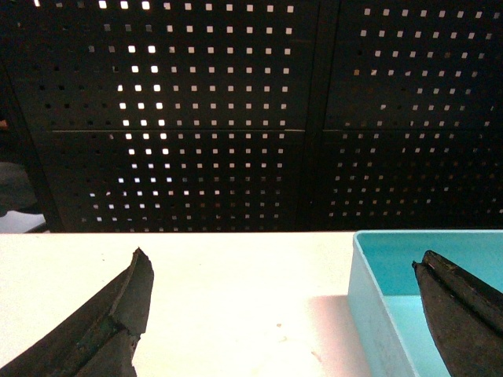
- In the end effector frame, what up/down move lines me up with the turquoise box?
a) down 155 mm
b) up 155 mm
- a)
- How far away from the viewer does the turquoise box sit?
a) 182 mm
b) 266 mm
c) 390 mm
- b)
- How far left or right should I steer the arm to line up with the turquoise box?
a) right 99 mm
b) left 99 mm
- a)
